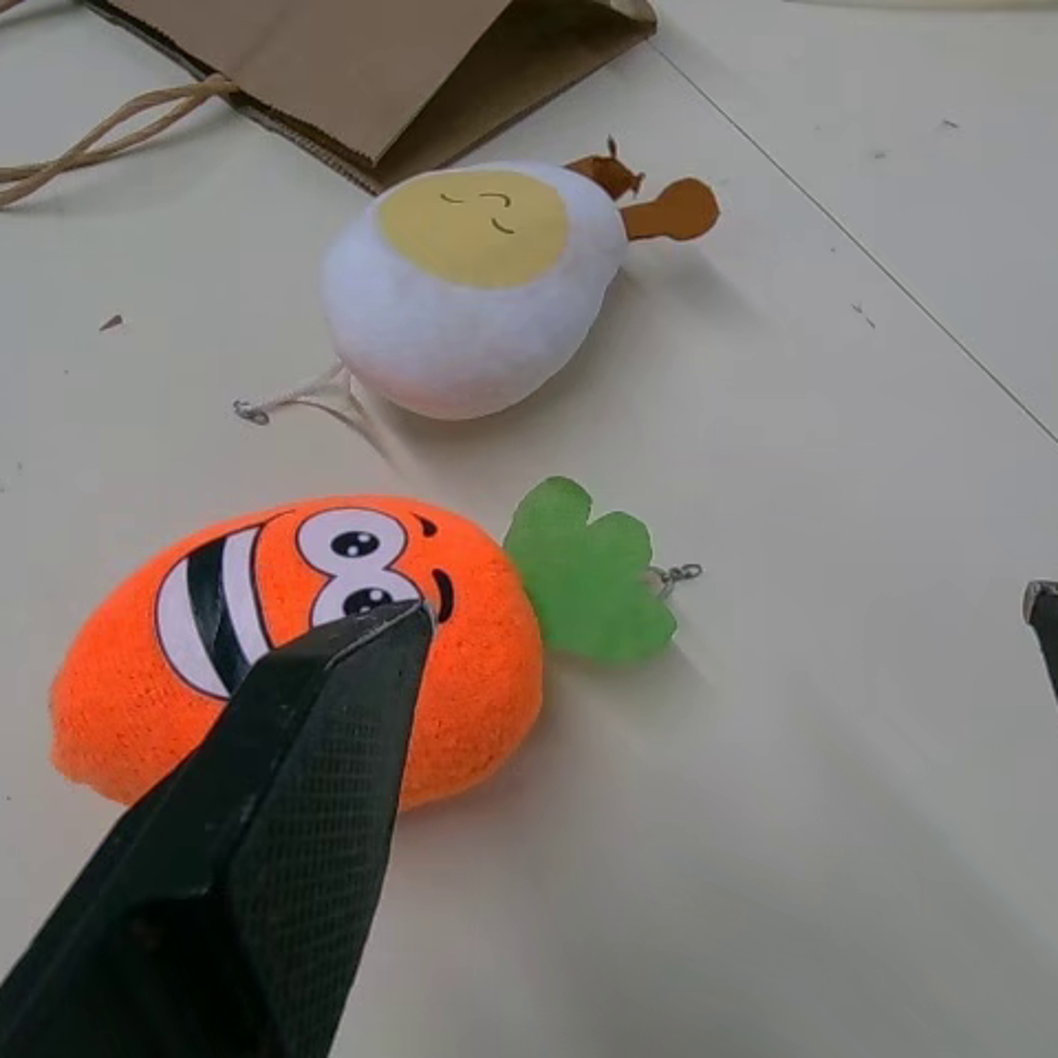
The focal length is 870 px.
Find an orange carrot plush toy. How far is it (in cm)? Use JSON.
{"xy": [150, 671], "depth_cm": 15.2}
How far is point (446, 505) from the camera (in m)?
0.223
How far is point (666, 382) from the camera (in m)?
0.254
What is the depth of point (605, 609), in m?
0.204
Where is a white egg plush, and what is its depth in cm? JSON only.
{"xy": [466, 285], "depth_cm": 21.3}
